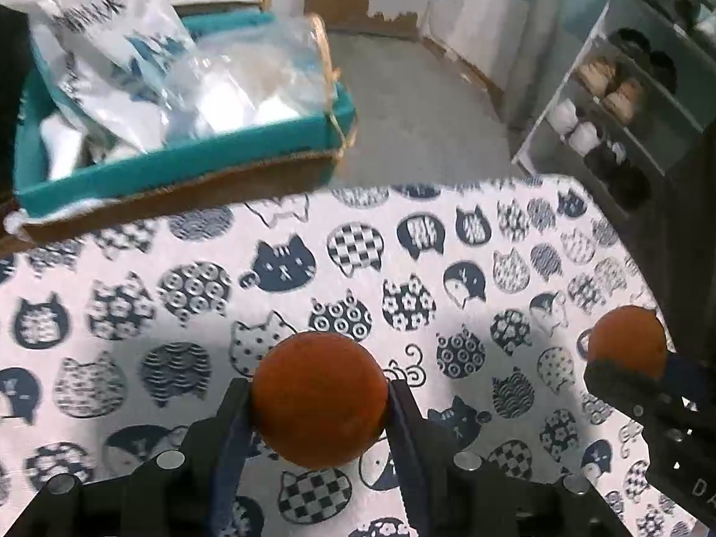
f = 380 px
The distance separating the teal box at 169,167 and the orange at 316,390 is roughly 0.28 meters.
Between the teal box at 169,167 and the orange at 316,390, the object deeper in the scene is the teal box.
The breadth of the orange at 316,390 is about 0.04 meters.
